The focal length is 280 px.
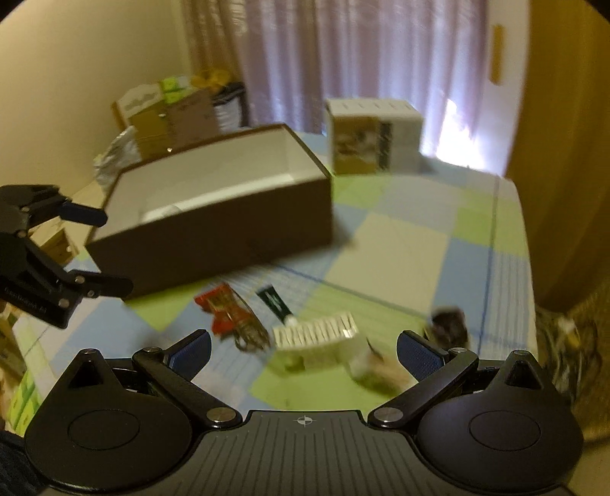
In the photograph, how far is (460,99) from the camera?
108.5cm

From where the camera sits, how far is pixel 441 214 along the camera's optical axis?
462mm

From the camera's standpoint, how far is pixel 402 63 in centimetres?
111.6

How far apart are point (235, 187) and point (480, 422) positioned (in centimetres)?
58.4

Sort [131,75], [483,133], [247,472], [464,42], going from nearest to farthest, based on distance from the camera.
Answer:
[247,472] < [464,42] < [483,133] < [131,75]

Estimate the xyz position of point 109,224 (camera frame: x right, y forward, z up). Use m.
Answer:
(-0.300, 0.366, 0.055)

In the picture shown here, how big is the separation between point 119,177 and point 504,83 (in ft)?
3.668

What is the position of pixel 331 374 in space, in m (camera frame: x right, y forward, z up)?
(0.029, 0.280, -0.119)

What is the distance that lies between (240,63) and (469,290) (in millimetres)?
1837

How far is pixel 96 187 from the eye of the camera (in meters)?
1.351

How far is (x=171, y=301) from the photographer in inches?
14.64

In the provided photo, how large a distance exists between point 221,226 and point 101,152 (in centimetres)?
169.5

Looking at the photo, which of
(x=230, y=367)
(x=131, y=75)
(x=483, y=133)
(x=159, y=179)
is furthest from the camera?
(x=131, y=75)

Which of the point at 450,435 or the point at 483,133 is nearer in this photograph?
the point at 450,435

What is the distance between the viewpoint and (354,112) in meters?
0.487

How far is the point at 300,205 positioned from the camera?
356mm

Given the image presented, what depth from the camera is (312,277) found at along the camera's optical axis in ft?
1.270

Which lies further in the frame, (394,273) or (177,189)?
(177,189)

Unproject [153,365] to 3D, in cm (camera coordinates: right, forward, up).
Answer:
(-4.8, 7.8, -3.4)

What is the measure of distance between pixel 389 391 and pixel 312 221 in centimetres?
23.5

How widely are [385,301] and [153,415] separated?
329mm

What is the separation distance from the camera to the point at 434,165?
0.589m

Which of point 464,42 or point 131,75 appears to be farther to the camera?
point 131,75
